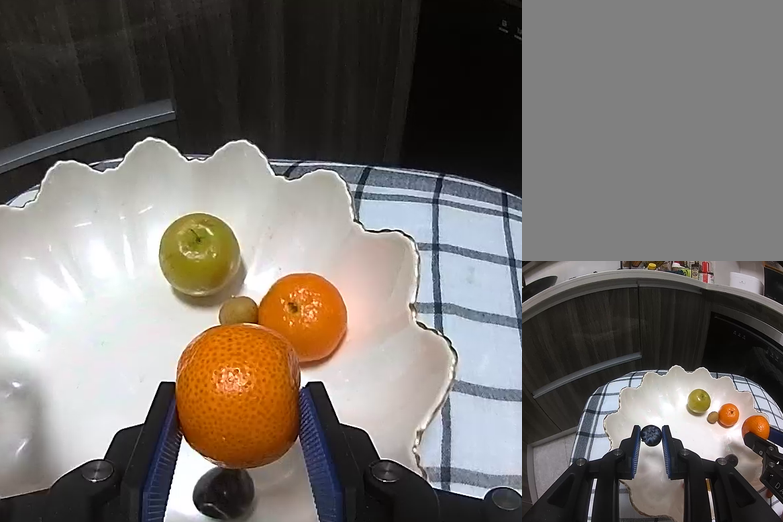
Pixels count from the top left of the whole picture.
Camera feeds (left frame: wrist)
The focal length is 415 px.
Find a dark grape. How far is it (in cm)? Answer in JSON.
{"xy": [222, 493], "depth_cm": 15.8}
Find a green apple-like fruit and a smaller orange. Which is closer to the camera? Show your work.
Green apple-like fruit: pixel (199, 254), depth: about 22.6 cm
Smaller orange: pixel (303, 314), depth: about 20.0 cm
Comparison: 20.0 < 22.6
Closer: smaller orange
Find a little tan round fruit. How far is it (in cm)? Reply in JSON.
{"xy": [238, 311], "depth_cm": 22.3}
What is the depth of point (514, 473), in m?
0.17
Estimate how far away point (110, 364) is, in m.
0.23
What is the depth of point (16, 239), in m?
0.24
